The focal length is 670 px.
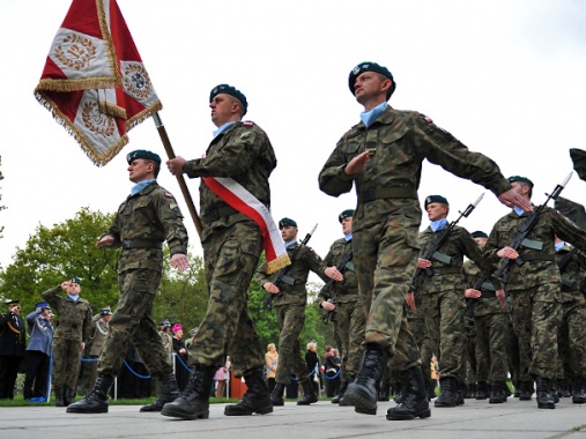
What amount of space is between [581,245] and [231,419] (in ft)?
16.7

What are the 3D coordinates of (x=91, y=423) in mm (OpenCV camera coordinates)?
(-1242, 1260, 4160)

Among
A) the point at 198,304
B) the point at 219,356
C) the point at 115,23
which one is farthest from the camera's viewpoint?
the point at 198,304

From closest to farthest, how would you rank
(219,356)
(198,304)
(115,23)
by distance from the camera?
1. (219,356)
2. (115,23)
3. (198,304)

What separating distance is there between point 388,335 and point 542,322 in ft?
11.9

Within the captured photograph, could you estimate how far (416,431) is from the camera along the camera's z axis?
338cm

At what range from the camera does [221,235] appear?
5.25m

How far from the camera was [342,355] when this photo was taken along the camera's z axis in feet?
36.7

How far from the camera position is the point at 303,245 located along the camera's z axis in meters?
10.3

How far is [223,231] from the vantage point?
17.2ft

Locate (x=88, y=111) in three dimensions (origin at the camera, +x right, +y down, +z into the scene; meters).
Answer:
(-2.07, -1.09, 6.82)

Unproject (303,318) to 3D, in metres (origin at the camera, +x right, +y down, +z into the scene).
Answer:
(0.15, 1.46, 9.88)

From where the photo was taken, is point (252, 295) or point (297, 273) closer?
point (297, 273)

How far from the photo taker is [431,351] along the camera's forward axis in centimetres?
1007

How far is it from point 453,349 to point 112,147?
176 inches

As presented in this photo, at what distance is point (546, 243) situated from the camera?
7566mm

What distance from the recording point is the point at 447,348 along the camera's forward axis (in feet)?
25.7

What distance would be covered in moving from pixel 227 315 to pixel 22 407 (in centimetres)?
500

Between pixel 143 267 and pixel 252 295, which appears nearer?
pixel 143 267

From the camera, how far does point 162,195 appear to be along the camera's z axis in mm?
6524

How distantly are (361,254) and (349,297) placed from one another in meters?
5.73

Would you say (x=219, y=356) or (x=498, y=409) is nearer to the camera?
(x=219, y=356)

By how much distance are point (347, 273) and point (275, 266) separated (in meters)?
4.97
